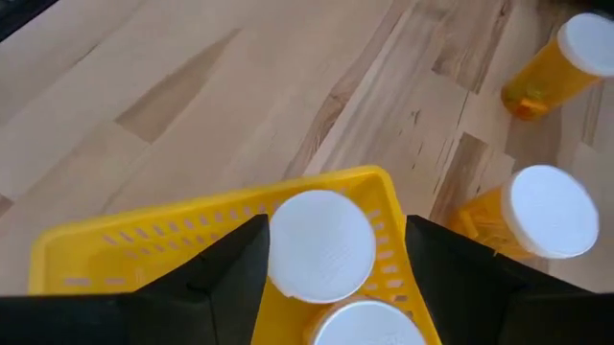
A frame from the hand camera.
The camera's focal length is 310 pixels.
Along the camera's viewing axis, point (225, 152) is 20.6 cm out.
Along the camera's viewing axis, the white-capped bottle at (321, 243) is 12.5 cm out.
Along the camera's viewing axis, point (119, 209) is 18.4 cm out.
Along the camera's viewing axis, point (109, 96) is 21.0 cm out.
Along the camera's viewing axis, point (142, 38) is 23.0 cm out.
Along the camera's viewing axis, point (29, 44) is 21.5 cm out.
